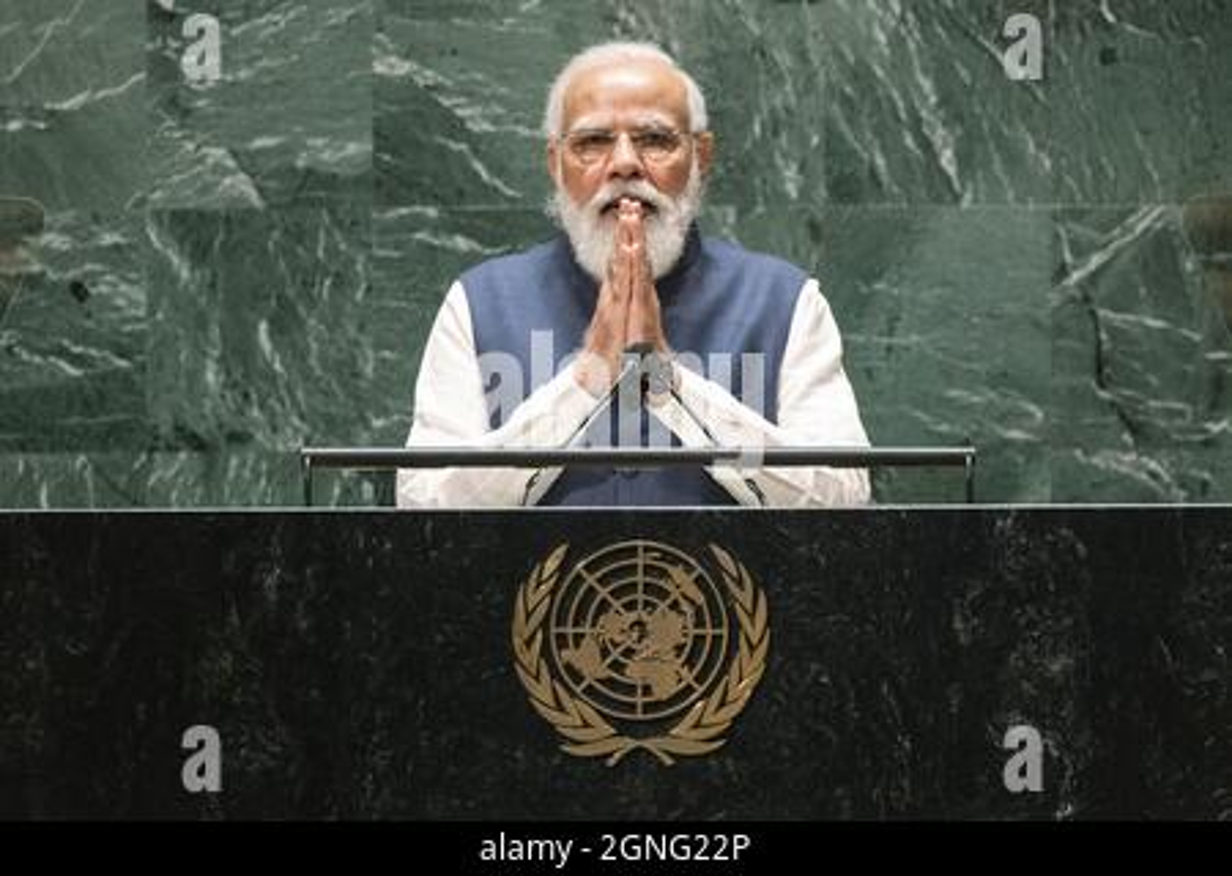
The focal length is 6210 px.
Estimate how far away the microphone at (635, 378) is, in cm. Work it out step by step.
Edges: (638, 342), (628, 405)
True size across the view ~ 14.0 cm
Apparent size = sqrt((638 - 628)**2 + (405 - 342)**2) = 64 px
Distance from the camera = focal length * true size / apparent size = 6210 * 14.0 / 64 = 1358.4 cm
